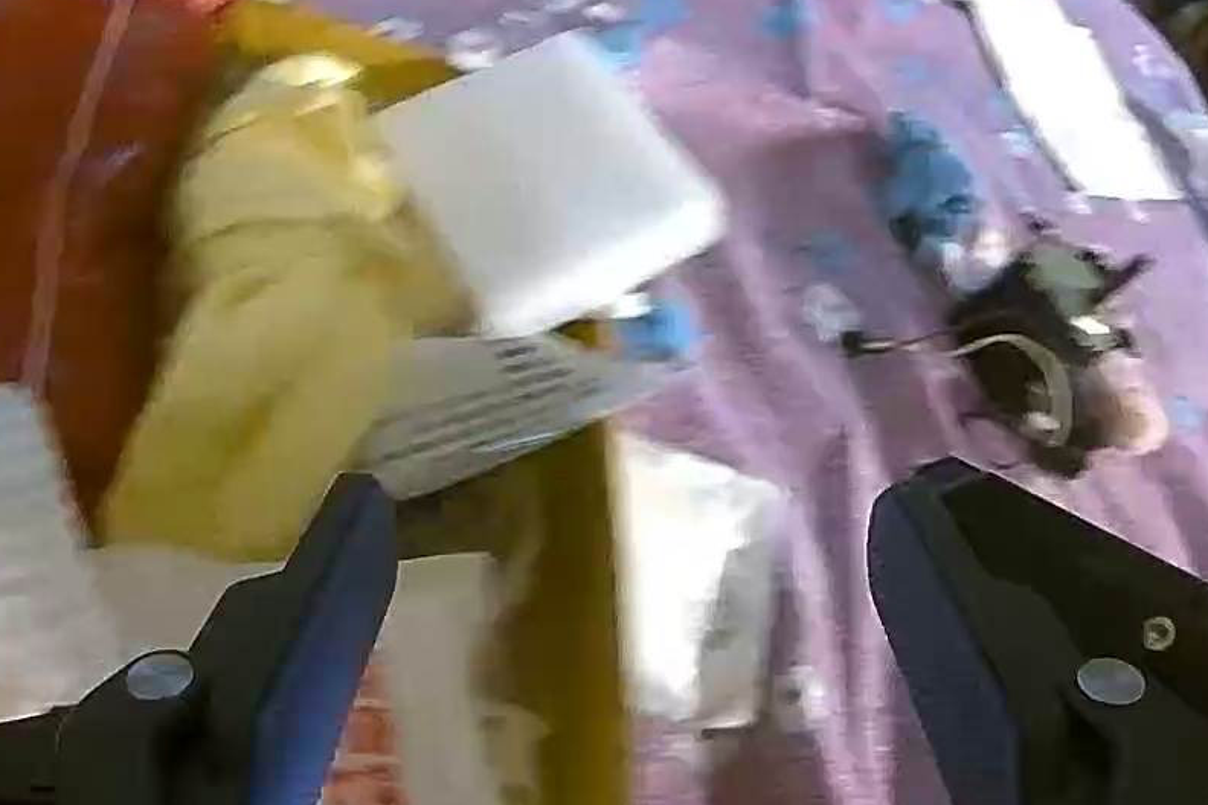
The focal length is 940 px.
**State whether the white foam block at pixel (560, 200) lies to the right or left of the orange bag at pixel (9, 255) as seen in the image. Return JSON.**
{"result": "right"}

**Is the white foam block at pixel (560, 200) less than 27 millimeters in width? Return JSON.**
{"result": false}

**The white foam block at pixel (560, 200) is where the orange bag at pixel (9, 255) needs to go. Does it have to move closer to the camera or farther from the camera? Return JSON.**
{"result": "farther"}

